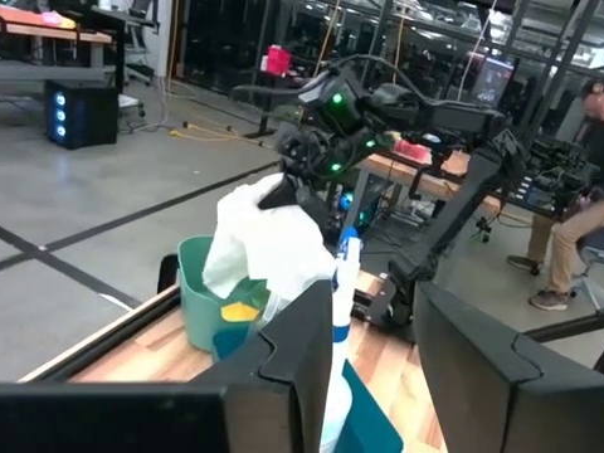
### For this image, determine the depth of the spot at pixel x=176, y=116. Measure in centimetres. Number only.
517.2

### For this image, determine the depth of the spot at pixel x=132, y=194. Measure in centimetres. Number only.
303.5

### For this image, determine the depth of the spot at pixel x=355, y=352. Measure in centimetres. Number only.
73.4

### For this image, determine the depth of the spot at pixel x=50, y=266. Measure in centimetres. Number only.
212.7

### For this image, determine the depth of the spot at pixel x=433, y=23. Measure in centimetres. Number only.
425.3

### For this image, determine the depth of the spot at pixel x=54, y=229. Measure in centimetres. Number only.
243.1

